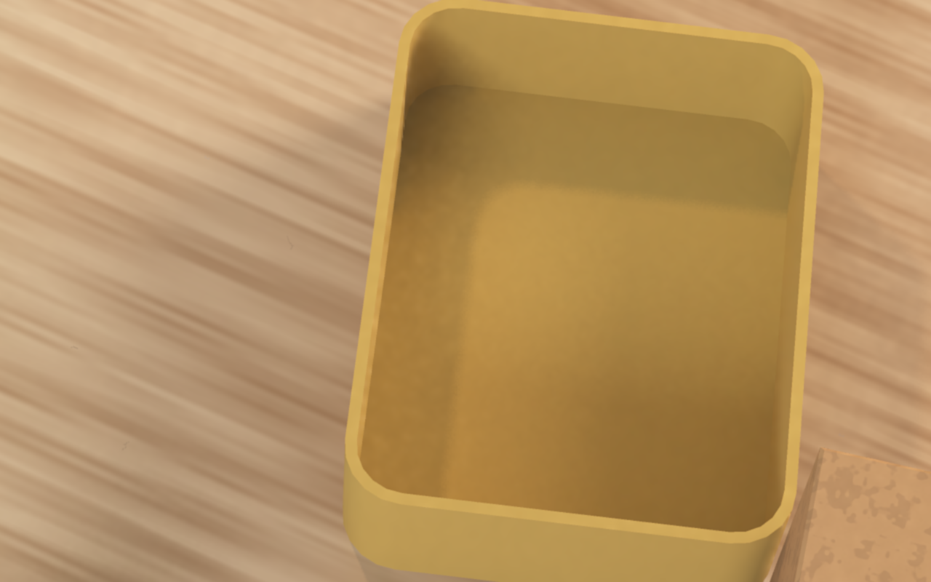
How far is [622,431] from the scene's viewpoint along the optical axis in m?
0.68

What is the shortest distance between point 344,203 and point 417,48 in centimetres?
3.9

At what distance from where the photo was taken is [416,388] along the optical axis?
680mm

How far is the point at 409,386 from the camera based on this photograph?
2.232 feet

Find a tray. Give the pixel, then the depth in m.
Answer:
(585, 300), 0.691 m

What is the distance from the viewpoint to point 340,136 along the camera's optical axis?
709 mm

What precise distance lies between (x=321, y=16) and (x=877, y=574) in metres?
0.20

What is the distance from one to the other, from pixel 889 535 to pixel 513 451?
108 millimetres

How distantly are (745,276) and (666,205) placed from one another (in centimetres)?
2.4

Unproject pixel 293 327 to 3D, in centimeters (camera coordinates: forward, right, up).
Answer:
(68.8, -3.7, -0.8)

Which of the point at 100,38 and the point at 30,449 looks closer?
the point at 30,449

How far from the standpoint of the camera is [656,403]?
0.68 meters

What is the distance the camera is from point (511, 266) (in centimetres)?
69.4

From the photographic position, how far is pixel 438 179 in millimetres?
702

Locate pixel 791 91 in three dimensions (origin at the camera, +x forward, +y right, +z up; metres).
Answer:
(0.693, 0.070, 0.043)

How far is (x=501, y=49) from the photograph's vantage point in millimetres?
696
